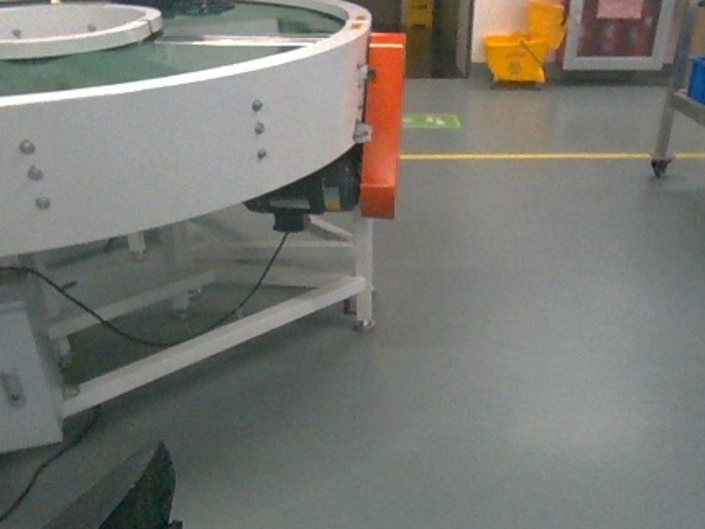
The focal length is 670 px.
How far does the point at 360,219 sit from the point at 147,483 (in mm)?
1740

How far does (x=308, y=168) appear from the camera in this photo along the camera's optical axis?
55.21 inches

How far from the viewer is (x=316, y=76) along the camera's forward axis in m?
1.35

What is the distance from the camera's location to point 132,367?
60.86 inches

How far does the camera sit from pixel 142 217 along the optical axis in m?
1.17

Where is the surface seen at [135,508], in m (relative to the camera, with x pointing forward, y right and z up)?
(0.088, -0.029, -0.032)

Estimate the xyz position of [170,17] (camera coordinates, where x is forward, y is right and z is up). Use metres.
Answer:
(2.065, -0.542, 0.738)

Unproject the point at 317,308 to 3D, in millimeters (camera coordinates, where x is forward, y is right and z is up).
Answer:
(1833, -93, -122)

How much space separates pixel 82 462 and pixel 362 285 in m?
0.84

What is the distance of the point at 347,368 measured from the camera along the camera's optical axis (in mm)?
1813

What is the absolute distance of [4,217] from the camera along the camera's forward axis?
3.502ft

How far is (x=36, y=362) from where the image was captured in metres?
1.26

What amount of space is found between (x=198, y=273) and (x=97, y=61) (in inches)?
27.15

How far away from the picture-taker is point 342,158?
1.62 m

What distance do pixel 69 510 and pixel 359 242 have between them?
178.6 centimetres

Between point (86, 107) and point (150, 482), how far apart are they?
1.07 meters

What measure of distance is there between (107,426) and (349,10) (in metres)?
1.27

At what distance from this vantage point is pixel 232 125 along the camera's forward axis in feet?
3.98
